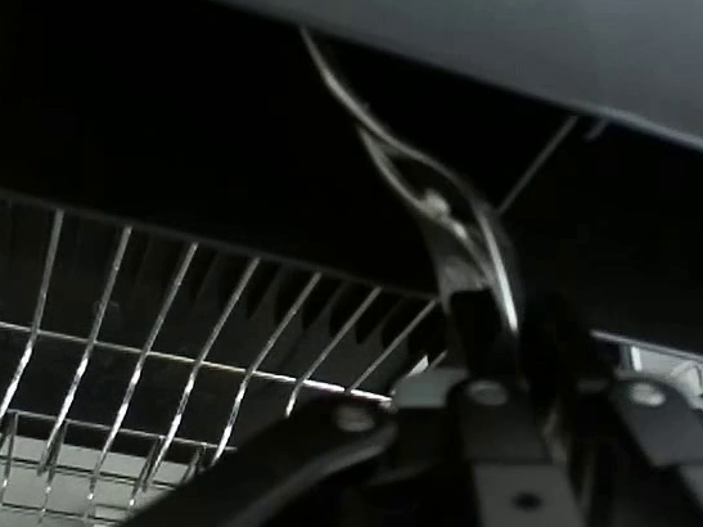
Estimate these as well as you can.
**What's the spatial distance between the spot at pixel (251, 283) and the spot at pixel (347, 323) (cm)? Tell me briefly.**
Around 4.9 centimeters, point to point.

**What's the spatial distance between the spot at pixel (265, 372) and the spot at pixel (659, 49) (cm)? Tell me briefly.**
Around 31.9 centimeters, point to point.

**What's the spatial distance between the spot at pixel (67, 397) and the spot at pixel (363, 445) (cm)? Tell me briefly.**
Around 35.8 centimeters, point to point.

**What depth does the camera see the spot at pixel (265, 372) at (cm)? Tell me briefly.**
Depth: 45.3 centimeters.

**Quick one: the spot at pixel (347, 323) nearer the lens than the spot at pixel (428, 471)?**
no

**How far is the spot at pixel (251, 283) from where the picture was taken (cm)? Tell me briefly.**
Close to 39.8 centimeters.

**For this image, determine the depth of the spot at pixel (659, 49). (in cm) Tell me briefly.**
About 16.1 centimeters.

